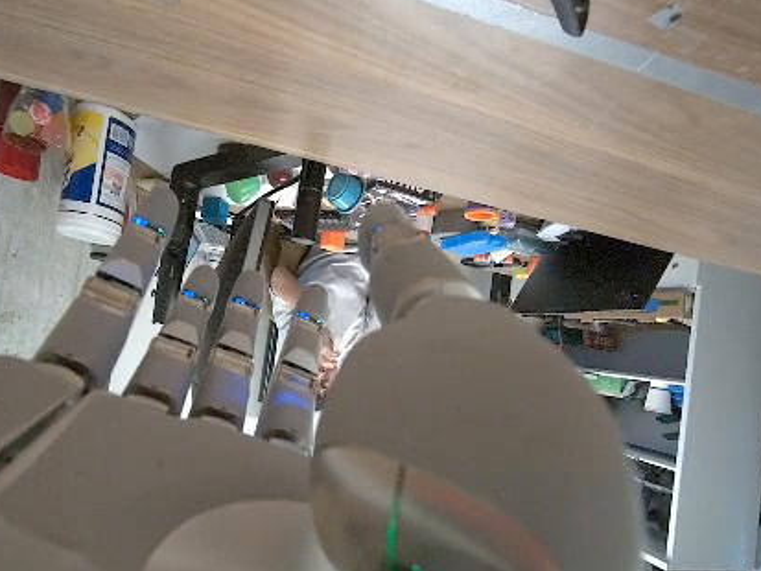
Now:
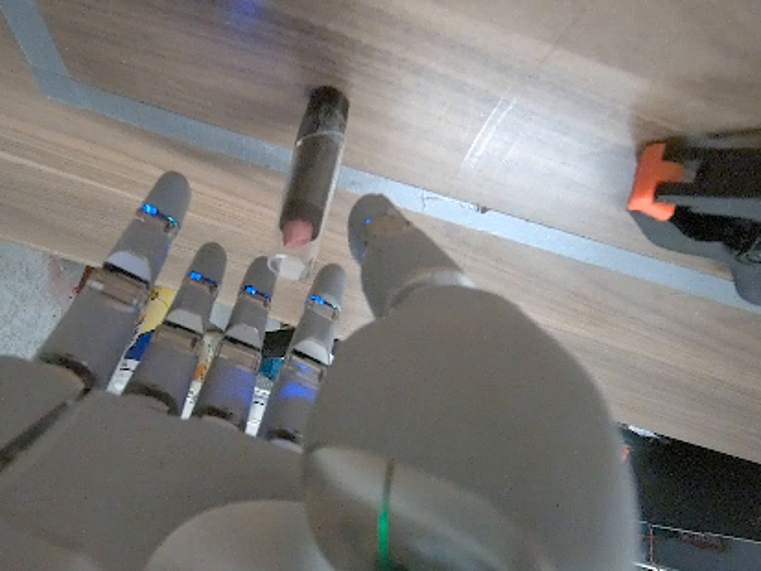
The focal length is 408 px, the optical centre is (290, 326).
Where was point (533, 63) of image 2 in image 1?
out of view
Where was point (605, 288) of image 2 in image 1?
[472, 43]
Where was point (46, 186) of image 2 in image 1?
out of view
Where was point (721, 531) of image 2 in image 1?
[592, 307]
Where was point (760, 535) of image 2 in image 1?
[618, 304]
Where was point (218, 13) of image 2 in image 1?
out of view
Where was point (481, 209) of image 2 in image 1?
out of view
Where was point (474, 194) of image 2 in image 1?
out of view
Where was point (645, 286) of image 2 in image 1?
[502, 36]
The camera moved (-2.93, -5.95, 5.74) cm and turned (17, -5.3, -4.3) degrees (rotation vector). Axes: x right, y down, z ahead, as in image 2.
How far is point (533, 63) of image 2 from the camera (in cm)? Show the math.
In image 1: out of view, so can't triangulate
Depth ≈ 14.2 cm
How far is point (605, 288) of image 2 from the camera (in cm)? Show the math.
In image 1: (472, 43)
Lens distortion: small, but non-square pixels can throw off triangulation
Depth ≈ 24.9 cm
